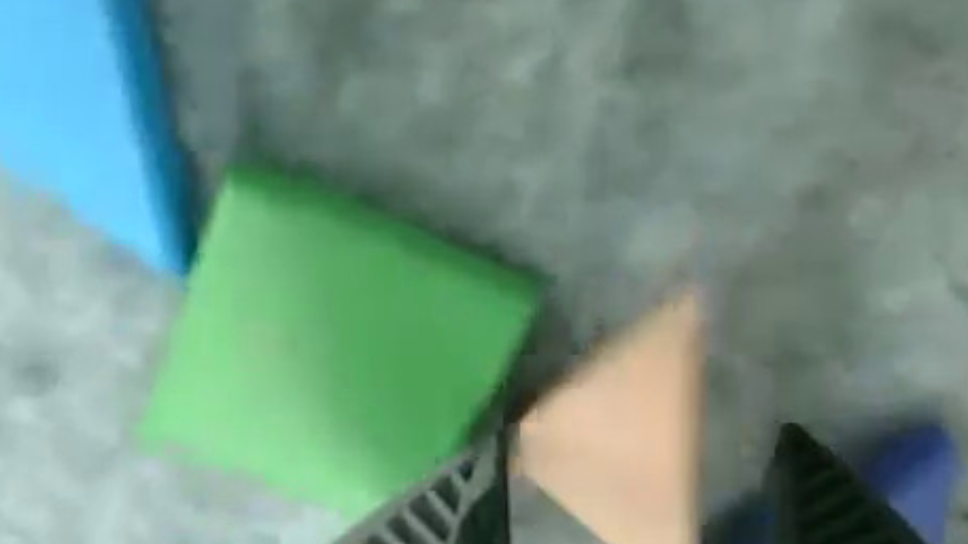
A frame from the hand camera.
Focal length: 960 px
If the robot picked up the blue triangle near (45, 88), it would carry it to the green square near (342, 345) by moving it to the right in the frame.
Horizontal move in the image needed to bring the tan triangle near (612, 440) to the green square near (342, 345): left.
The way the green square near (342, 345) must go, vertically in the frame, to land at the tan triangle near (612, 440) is down.
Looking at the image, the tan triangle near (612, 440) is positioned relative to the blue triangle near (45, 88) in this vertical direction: down.
